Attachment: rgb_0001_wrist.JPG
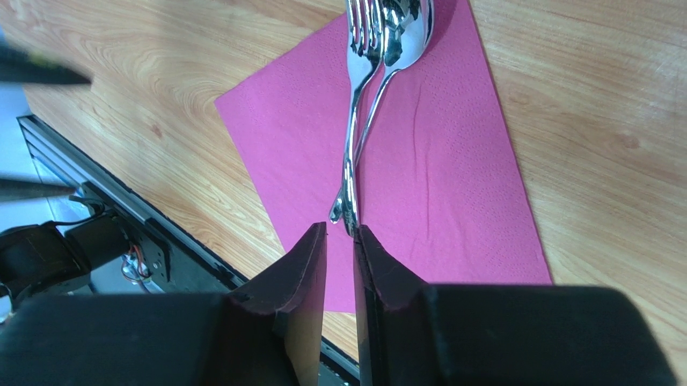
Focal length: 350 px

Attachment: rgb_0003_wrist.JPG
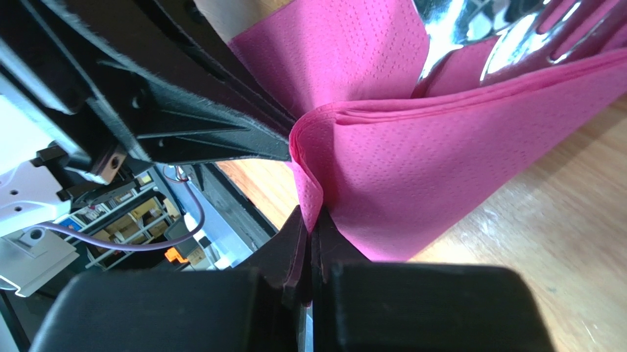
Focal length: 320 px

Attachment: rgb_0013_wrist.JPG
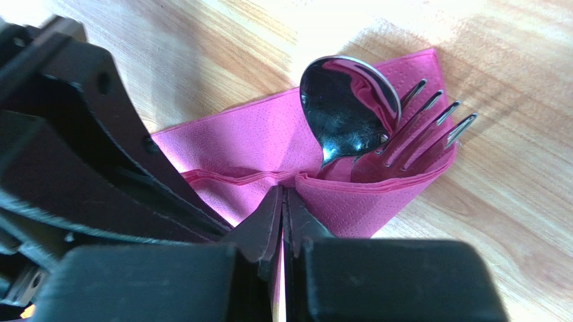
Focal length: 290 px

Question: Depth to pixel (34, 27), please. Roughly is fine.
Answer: 98 mm

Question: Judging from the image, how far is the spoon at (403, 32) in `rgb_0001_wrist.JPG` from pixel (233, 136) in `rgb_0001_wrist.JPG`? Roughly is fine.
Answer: 169 mm

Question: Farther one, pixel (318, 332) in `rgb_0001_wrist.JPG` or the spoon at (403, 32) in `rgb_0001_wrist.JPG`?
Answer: the spoon at (403, 32) in `rgb_0001_wrist.JPG`

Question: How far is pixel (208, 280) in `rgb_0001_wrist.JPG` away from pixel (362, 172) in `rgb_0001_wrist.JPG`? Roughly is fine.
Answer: 284 mm

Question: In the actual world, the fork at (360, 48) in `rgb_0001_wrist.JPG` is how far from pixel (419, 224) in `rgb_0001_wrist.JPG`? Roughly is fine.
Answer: 109 mm

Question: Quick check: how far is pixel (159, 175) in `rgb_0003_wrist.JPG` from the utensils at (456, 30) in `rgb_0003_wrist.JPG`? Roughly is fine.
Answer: 850 mm

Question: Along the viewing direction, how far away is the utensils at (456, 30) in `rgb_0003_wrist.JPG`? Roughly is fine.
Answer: 80 mm

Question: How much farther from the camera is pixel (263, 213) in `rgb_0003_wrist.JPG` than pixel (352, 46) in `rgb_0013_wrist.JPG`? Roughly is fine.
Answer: 224 mm

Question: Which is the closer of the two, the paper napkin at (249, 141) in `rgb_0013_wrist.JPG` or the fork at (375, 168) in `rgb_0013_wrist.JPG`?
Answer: the fork

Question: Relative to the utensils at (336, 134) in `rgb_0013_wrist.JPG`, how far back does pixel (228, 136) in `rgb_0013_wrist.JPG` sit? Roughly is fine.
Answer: 43 mm

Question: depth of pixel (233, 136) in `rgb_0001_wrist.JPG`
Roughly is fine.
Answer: 283 mm

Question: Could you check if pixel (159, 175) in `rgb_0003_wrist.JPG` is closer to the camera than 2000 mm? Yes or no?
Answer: yes

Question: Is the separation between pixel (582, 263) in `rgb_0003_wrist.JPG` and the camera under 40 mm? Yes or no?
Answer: no

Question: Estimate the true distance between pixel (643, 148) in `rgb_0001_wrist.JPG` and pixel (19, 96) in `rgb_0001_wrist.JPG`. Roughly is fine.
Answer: 787 mm

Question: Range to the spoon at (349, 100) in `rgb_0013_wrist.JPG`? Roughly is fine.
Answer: 99 mm

